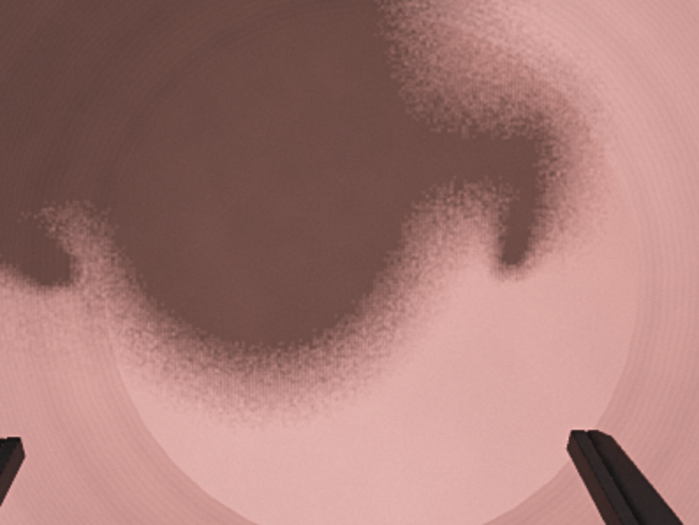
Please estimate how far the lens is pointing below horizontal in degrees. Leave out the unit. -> 84
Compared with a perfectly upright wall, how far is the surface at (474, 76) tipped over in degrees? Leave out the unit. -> 90
